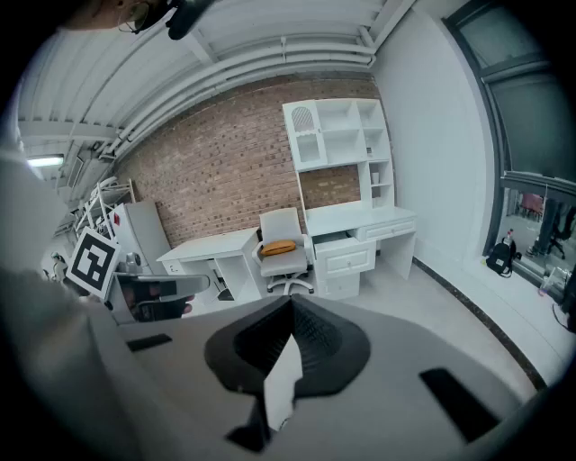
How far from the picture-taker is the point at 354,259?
0.796 metres

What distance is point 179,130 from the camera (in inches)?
50.58

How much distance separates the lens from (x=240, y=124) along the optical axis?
131.8 centimetres

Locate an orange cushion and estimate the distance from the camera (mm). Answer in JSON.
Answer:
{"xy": [276, 247], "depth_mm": 1458}

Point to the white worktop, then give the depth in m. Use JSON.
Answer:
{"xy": [360, 220], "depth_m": 1.085}

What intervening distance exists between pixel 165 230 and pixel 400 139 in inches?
134.04

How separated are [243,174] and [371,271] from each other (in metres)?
1.928

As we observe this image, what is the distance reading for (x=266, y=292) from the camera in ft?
4.886

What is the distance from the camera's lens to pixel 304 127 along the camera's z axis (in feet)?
3.551

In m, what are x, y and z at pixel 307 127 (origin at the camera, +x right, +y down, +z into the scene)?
(0.148, -0.926, 1.082)

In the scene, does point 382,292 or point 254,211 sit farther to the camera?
point 254,211

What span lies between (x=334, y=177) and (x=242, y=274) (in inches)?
62.46

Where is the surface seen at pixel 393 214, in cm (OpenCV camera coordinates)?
(91.5, -12.2, 105.1)

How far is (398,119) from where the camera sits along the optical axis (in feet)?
3.316

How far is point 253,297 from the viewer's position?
138.5 centimetres

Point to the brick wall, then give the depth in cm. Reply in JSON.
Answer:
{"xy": [216, 170], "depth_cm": 147.6}

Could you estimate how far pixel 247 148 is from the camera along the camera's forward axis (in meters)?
1.406

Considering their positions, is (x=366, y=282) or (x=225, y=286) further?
(x=225, y=286)

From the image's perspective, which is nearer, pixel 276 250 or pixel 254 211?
pixel 276 250

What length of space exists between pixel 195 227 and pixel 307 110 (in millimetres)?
1955
